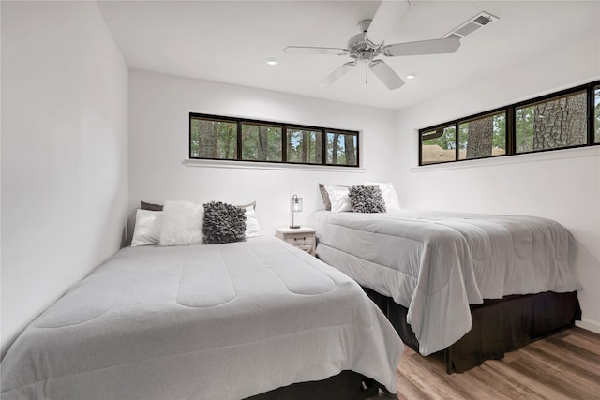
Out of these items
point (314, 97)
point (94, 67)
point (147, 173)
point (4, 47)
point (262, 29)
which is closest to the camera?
point (4, 47)

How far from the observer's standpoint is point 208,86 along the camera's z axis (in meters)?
3.14

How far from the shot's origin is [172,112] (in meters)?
2.99

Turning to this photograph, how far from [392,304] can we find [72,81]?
8.52 ft

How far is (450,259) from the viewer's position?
163 cm

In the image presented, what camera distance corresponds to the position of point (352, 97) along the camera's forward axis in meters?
3.71

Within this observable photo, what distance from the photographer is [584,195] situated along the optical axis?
2250 millimetres

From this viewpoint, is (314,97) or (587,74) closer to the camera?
(587,74)

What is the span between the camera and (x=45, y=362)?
0.86 m

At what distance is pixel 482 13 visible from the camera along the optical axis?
192cm

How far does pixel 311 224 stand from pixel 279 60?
198 centimetres

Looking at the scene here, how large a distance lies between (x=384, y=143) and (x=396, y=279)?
278 centimetres

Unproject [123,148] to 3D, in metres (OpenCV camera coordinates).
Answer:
(-1.76, -0.51, 2.61)

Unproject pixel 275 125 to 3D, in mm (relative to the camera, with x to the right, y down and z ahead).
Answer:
(-337, -1006, 3559)

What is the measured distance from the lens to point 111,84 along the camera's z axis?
2.18 metres

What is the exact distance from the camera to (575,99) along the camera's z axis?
7.96 feet

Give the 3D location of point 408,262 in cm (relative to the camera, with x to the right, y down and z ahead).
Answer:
(78, 46, 190)

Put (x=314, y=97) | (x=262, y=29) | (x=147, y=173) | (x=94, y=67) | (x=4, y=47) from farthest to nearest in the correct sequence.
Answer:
(x=314, y=97), (x=147, y=173), (x=262, y=29), (x=94, y=67), (x=4, y=47)

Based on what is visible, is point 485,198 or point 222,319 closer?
point 222,319

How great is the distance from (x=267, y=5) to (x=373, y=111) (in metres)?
2.69

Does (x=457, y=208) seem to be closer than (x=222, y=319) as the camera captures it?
No

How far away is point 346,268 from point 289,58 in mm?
2180

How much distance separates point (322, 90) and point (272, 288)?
2.90 metres
